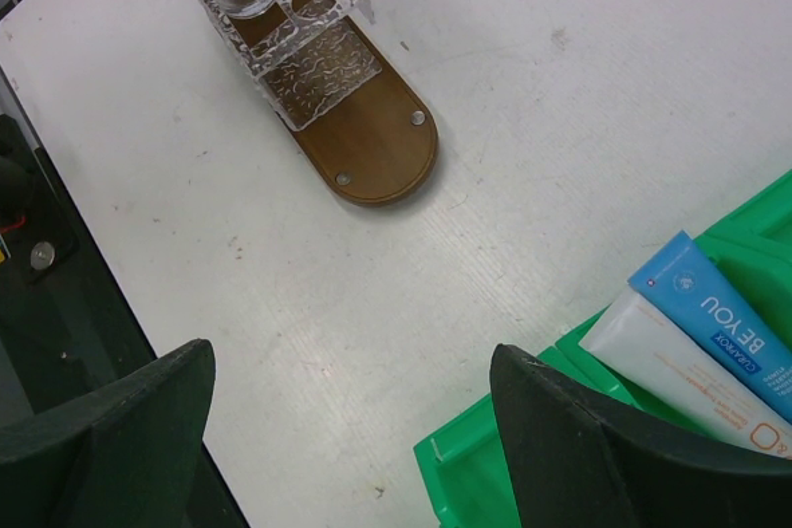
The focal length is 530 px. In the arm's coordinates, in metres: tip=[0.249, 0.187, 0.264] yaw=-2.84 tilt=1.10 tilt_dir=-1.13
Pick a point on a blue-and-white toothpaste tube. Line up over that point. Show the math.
Blue-and-white toothpaste tube: at (680, 282)
Going straight down, the gripper lands at: (449, 388)
Offset right in the image ≈ 0.149 m
Offset up in the image ≈ 0.061 m
Image right, in the arm's axes = (cos(yaw), sin(yaw)) = (cos(-2.84), sin(-2.84)) = (-0.955, -0.297)
Image up, in the arm's axes = (-sin(yaw), cos(yaw)) = (0.297, -0.955)
Move = offset right * image right + offset up * image up = 0.149 * (-0.955, -0.297) + 0.061 * (0.297, -0.955) = (-0.124, -0.103) m
New position = tip + move = (0.249, 0.187) + (-0.124, -0.103) = (0.125, 0.084) m
Distance to move = sqrt((-0.124)^2 + (-0.103)^2) = 0.161 m
Lined up before moving (within 0.02 m)? 0.161 >= 0.02, so no
